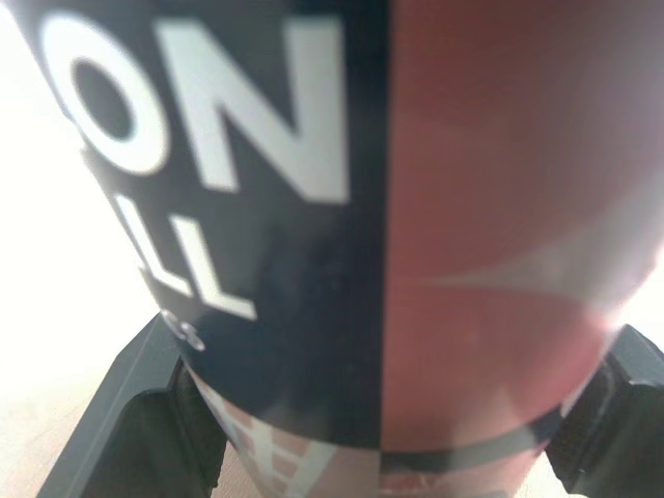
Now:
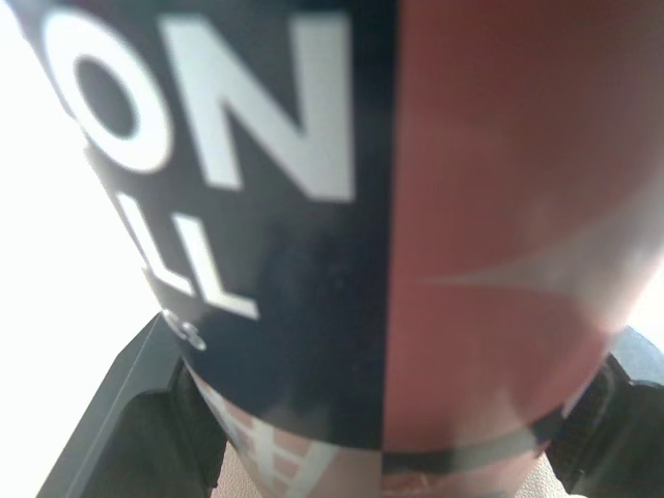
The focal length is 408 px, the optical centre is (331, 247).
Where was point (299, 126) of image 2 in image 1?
moved
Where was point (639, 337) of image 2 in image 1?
on the gripper
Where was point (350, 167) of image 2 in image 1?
moved
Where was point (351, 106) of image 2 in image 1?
moved
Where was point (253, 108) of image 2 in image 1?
moved
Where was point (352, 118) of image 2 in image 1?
moved
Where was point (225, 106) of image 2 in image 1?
moved
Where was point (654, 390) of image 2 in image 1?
on the gripper
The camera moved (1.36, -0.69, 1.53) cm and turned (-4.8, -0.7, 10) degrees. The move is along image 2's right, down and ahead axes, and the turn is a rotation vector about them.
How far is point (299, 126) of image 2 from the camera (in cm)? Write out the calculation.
Same point in image 1: it moved, so can't triangulate
Depth ~ 3.4 cm
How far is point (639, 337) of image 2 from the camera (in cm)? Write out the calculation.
Same point in image 1: it moves with the camera, so can't triangulate
Depth ~ 6.2 cm
